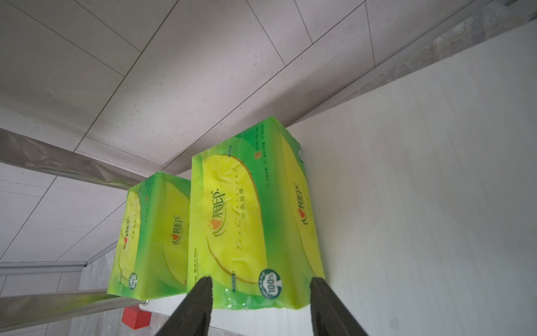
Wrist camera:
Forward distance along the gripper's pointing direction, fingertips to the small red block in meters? 0.149
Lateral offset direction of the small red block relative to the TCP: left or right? left
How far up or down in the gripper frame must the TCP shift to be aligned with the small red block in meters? down by 0.303
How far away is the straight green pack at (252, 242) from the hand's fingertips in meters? 0.037
